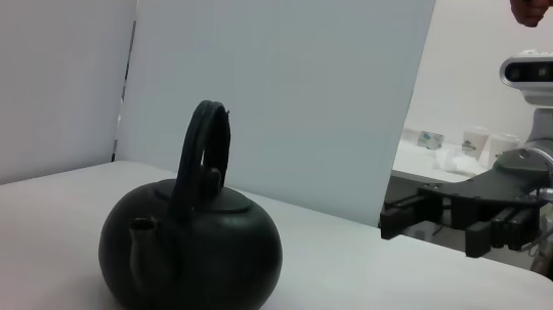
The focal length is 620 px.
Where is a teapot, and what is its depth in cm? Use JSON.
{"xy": [194, 249], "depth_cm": 40.4}
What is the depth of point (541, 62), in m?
0.500
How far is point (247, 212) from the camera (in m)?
0.440
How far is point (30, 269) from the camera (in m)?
0.485
